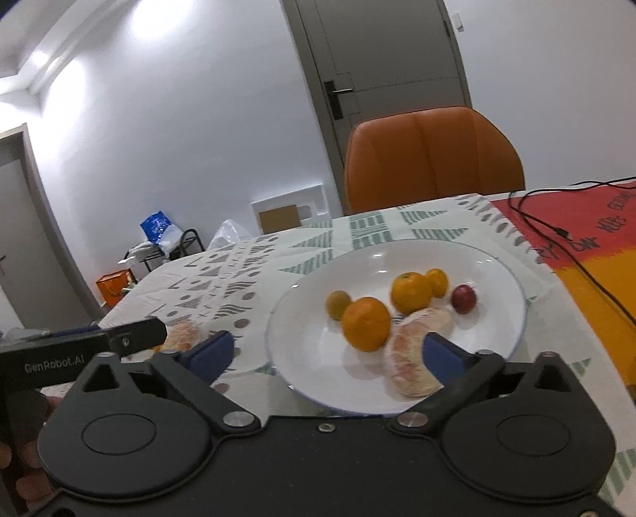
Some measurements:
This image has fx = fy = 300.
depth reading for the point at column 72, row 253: 1.94 m
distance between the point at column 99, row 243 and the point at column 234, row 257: 2.37 m
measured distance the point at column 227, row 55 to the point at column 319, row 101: 0.64 m
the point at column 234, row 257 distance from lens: 0.50 m
